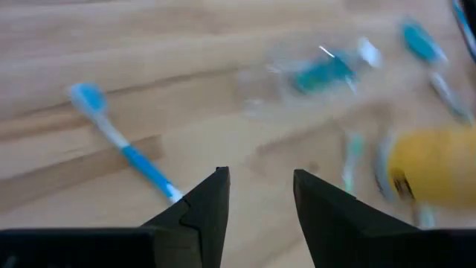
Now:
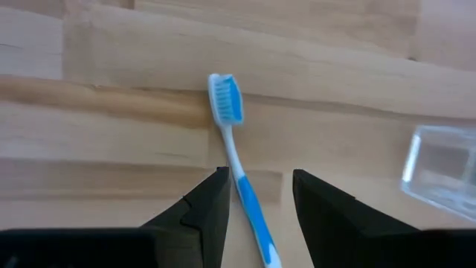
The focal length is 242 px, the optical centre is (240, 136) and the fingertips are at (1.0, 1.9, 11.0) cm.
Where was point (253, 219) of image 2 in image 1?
[148, 172]
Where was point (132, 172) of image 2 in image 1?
[38, 174]
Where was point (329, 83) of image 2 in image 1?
[164, 66]
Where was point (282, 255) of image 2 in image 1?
[181, 189]
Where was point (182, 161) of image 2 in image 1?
[76, 152]
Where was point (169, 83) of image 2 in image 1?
[42, 103]
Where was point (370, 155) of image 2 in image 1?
[215, 102]
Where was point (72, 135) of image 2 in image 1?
out of view
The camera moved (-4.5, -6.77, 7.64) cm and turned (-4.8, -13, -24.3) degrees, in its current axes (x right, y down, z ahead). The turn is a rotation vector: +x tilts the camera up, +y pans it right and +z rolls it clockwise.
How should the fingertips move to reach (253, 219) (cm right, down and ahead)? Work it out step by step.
In image 1: (148, 172)
Lens distortion: small
Corrected for the turn = (148, 172) rotated by (4.8, 13, 24.3) degrees = (203, 123)
Parallax in y = 123 − 219 = -96 px
Pixels from centre = 123 − 136 = -13 px
Depth = (focal length × move down − pixels from centre × move ahead) ÷ parallax = (242 × (-6.77) − (-13) × 7.64) ÷ (-96) = (-1638.34 − (-99.32)) ÷ (-96) = -1539.02 ÷ (-96) = 16.0 cm
Right of the camera = (x − centre x) × depth ÷ focal length = (253 − 240) × 16.0 ÷ 242 = 0.9 cm
Down from the camera = (y − centre y) × depth ÷ focal length = (219 − 136) × 16.0 ÷ 242 = 5.5 cm
Offset = (right, down, depth) − fingertips = (0.9, 5.5, 16.0) − (1.0, 1.9, 11.0) = (-0.1, 3.6, 5.0) cm
Between the fingers? no
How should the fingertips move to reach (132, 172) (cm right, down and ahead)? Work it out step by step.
In image 1: (38, 174)
Lens distortion: small
Corrected for the turn = (38, 174) rotated by (4.8, 13, 24.3) degrees = (122, 86)
Parallax in y = 86 − 172 = -86 px
Pixels from centre = 86 − 136 = -50 px
Depth = (focal length × move down − pixels from centre × move ahead) ÷ parallax = (242 × (-6.77) − (-50) × 7.64) ÷ (-86) = (-1638.34 − (-382)) ÷ (-86) = -1256.34 ÷ (-86) = 14.6 cm
Right of the camera = (x − centre x) × depth ÷ focal length = (132 − 240) × 14.6 ÷ 242 = -6.5 cm
Down from the camera = (y − centre y) × depth ÷ focal length = (172 − 136) × 14.6 ÷ 242 = 2.2 cm
Offset = (right, down, depth) − fingertips = (-6.5, 2.2, 14.6) − (1.0, 1.9, 11.0) = (-7.5, 0.3, 3.6) cm
Between the fingers? no
